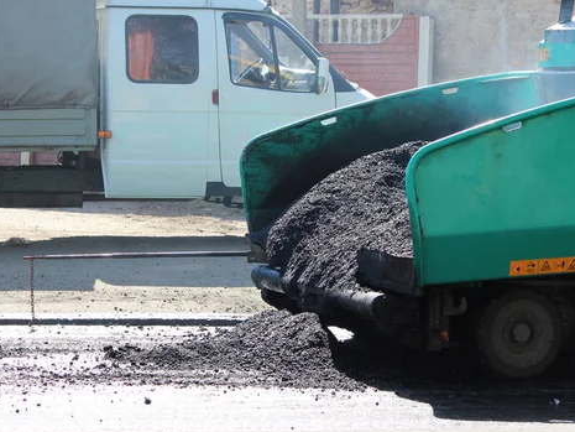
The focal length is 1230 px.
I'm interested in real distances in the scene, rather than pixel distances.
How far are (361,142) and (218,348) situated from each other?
6.74ft

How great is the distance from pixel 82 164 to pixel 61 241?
1.10 meters

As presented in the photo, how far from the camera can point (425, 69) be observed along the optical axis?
18723 millimetres

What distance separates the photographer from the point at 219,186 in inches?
534

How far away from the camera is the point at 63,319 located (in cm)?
956

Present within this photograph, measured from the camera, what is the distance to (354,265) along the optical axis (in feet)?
25.1

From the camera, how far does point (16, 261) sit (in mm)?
12756

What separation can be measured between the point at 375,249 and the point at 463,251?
0.65 meters

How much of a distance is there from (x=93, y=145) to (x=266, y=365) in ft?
20.1

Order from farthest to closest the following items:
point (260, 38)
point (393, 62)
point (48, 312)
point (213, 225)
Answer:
point (393, 62), point (213, 225), point (260, 38), point (48, 312)

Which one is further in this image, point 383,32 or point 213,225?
point 383,32

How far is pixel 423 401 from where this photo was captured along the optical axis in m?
6.93

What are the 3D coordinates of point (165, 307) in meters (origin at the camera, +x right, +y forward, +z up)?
(-1.02, 10.29, -0.76)

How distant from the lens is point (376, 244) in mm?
7525

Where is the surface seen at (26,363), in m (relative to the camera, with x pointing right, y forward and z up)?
(-1.67, 7.92, -0.94)

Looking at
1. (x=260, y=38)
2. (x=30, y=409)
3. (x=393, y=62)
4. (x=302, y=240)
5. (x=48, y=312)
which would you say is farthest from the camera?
(x=393, y=62)

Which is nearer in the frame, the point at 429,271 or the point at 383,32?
the point at 429,271

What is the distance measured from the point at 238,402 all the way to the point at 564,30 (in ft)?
11.8

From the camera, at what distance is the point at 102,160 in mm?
13379

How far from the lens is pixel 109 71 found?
43.4ft

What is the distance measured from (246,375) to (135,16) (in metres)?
6.79

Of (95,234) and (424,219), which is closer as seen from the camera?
(424,219)

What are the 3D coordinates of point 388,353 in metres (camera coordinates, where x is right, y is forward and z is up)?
(0.67, 8.09, -0.90)
